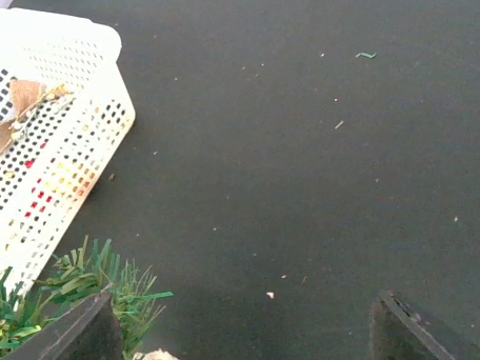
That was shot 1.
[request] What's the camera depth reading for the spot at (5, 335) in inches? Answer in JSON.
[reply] {"result_in": 5.3}
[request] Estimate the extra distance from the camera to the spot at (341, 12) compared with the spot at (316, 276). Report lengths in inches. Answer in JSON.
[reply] {"result_in": 4.2}
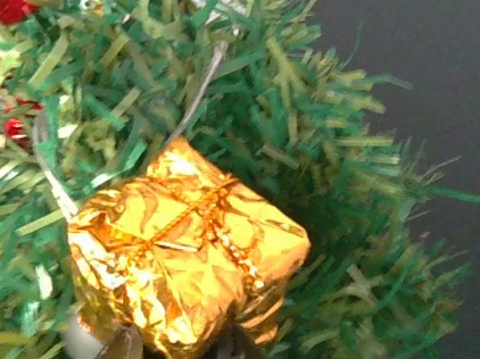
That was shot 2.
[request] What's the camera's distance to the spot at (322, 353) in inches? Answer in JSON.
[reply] {"result_in": 5.0}
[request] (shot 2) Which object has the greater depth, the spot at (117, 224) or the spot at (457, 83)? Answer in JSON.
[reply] {"result": "spot at (457, 83)"}
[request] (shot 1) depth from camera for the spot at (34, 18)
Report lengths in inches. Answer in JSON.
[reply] {"result_in": 17.4}
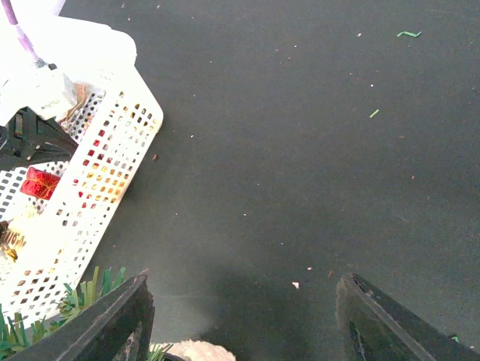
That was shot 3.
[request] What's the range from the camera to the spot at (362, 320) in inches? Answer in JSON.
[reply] {"result_in": 3.0}
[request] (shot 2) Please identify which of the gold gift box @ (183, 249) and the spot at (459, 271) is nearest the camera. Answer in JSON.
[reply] {"result": "gold gift box @ (183, 249)"}
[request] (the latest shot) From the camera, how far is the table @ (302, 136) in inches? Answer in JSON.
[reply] {"result_in": 11.6}
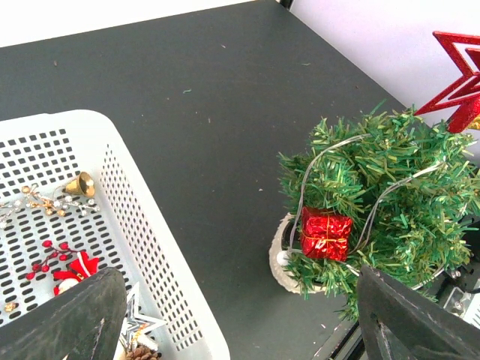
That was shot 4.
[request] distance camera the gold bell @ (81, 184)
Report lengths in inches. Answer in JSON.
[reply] {"result_in": 15.4}
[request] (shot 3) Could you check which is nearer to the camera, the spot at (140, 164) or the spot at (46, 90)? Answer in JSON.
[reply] {"result": "spot at (46, 90)"}
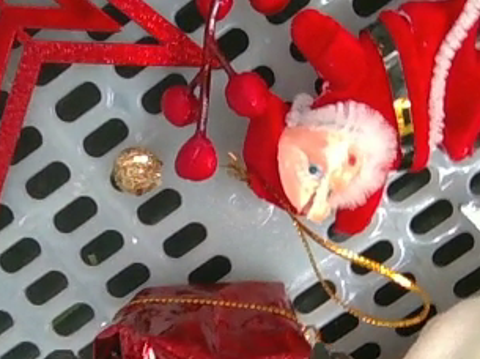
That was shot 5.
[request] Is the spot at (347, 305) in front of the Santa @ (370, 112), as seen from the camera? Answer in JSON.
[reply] {"result": false}
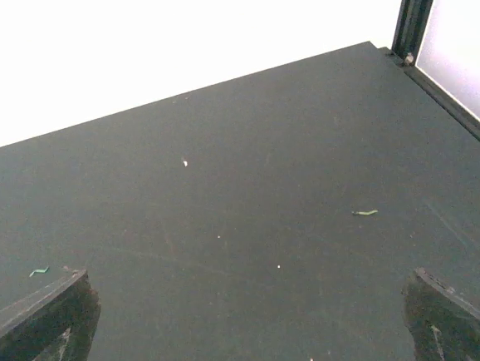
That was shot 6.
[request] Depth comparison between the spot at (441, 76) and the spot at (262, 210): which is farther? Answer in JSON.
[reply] {"result": "spot at (441, 76)"}
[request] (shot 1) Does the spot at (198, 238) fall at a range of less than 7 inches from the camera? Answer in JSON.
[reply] {"result": false}
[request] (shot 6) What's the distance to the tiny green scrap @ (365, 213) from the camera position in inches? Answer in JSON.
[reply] {"result_in": 12.2}
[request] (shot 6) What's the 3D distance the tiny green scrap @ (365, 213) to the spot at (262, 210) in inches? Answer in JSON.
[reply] {"result_in": 3.9}
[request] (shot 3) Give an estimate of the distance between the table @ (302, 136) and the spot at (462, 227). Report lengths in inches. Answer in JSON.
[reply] {"result_in": 5.8}
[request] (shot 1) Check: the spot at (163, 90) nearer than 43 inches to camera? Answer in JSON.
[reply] {"result": true}
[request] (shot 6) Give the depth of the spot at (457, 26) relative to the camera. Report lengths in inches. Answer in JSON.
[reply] {"result_in": 16.1}
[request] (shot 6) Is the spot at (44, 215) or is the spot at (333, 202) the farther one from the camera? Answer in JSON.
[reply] {"result": "spot at (44, 215)"}
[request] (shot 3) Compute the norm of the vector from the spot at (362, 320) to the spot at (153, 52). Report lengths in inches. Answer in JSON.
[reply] {"result_in": 17.3}
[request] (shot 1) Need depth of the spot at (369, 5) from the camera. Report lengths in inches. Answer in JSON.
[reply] {"result_in": 16.8}
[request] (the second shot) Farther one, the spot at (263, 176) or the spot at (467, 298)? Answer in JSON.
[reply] {"result": "spot at (467, 298)"}
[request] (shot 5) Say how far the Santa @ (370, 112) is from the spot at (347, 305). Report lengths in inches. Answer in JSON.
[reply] {"result_in": 2.0}
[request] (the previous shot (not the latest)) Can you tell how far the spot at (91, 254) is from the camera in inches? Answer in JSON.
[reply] {"result_in": 5.4}
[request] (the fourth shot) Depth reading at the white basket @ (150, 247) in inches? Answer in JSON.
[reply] {"result_in": 12.7}
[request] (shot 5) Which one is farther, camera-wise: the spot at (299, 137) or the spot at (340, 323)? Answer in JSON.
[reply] {"result": "spot at (340, 323)"}
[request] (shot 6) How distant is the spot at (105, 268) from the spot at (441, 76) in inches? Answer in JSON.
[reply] {"result_in": 19.9}
